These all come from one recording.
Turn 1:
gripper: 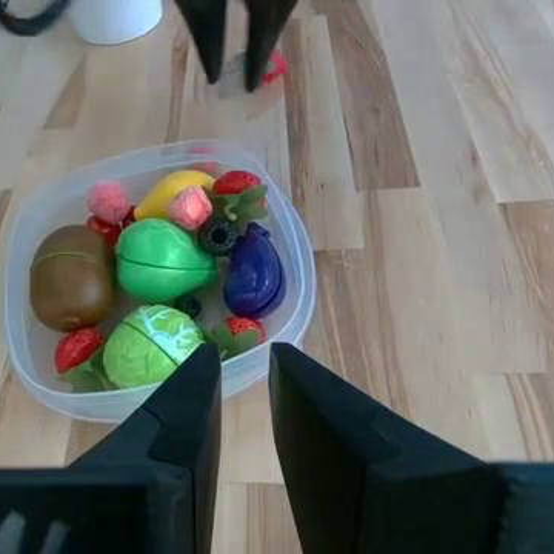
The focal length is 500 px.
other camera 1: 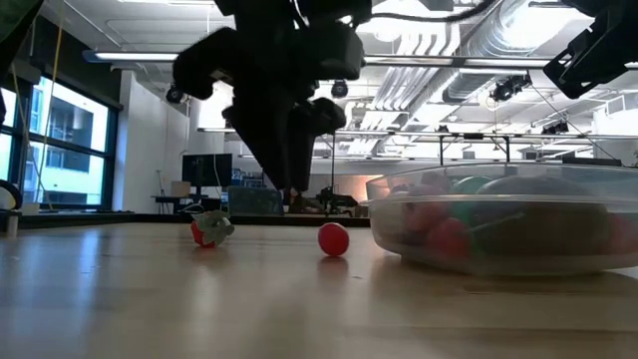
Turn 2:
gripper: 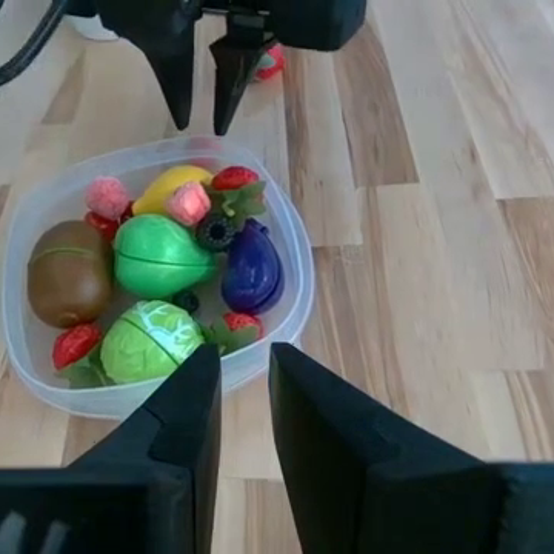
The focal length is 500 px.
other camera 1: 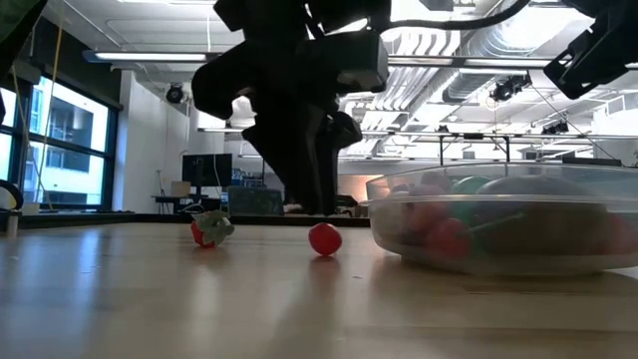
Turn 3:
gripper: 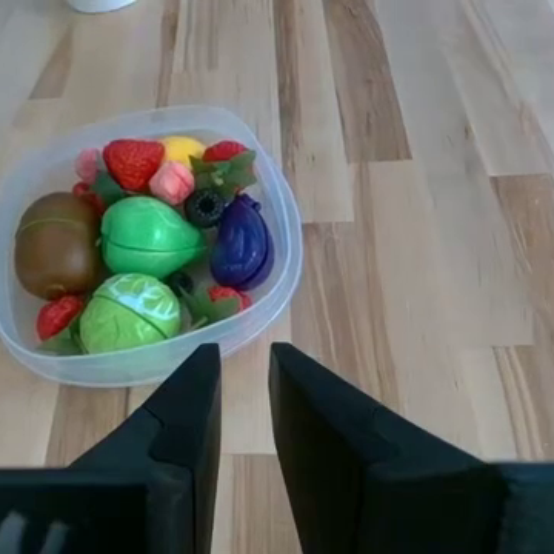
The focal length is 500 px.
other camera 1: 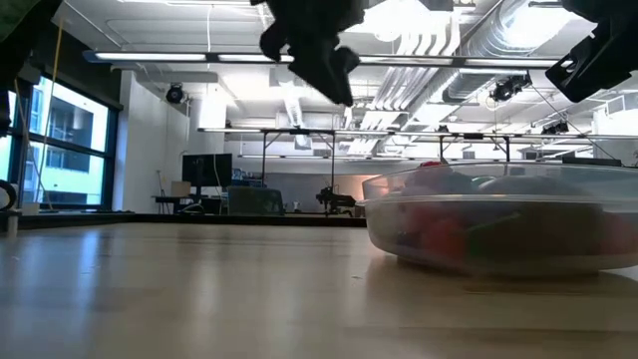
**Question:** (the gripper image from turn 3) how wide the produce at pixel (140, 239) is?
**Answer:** 5.8 cm

